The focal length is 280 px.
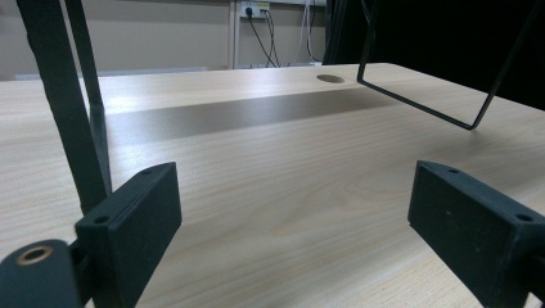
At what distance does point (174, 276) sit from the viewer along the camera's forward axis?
16.4cm

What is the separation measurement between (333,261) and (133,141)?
0.770 ft

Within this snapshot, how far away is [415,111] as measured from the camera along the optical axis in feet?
1.545

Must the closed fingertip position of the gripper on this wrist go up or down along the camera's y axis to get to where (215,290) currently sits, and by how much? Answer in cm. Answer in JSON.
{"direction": "down", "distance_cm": 7.0}

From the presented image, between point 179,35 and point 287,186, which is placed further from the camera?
point 179,35

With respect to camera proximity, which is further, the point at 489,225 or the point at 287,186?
the point at 287,186

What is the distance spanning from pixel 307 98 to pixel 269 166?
0.232m

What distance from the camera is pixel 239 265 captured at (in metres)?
0.175

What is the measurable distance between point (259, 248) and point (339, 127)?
238 mm

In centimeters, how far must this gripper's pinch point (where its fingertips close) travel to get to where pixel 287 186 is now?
14.1

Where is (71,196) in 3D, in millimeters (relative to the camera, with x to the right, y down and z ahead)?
(-156, 33, 216)

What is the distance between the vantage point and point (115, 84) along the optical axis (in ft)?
1.465

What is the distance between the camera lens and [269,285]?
0.541 ft

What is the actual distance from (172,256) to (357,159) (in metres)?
0.213

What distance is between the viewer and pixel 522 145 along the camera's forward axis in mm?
386

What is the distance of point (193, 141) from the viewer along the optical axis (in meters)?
0.308

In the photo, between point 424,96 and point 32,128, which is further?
point 424,96

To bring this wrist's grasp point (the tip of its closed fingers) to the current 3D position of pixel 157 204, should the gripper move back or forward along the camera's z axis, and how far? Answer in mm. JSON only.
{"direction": "back", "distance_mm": 34}

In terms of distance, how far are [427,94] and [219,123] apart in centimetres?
45.2

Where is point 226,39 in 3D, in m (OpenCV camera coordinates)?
(-0.237, -0.604, 1.455)

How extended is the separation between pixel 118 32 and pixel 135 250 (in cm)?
139.6

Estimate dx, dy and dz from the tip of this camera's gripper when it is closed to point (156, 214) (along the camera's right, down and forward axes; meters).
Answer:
(-0.042, 0.010, -0.035)

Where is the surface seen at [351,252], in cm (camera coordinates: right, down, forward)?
(5.5, 6.8, 19.3)

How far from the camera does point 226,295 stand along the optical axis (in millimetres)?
157

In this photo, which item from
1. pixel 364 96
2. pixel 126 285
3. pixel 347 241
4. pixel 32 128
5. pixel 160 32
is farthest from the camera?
pixel 160 32

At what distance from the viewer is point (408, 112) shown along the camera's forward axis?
46.5cm

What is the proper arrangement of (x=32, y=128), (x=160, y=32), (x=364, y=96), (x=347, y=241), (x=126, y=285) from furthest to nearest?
(x=160, y=32), (x=364, y=96), (x=32, y=128), (x=347, y=241), (x=126, y=285)
